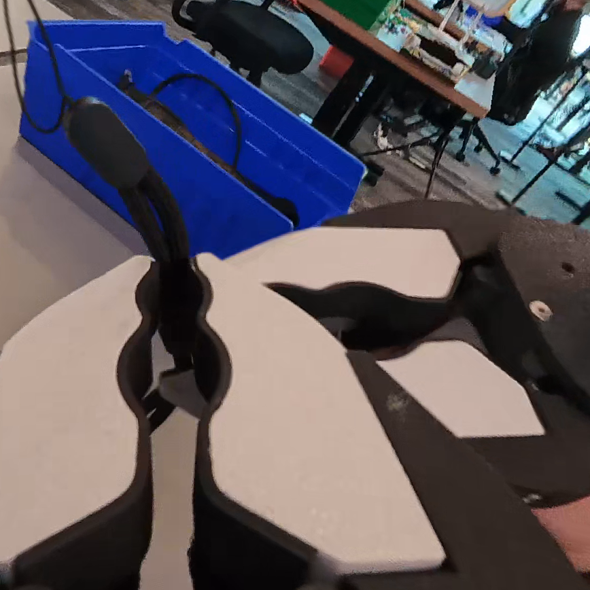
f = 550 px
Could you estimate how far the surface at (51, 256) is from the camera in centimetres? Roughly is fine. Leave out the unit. 39
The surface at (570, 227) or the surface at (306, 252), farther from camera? surface at (570, 227)
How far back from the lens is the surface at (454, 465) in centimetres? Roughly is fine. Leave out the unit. 8
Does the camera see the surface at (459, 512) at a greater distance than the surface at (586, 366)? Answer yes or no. no
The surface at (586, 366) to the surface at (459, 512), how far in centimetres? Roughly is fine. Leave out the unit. 10
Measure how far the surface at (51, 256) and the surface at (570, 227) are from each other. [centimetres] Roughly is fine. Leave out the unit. 34
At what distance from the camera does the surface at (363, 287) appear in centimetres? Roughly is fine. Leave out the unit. 16
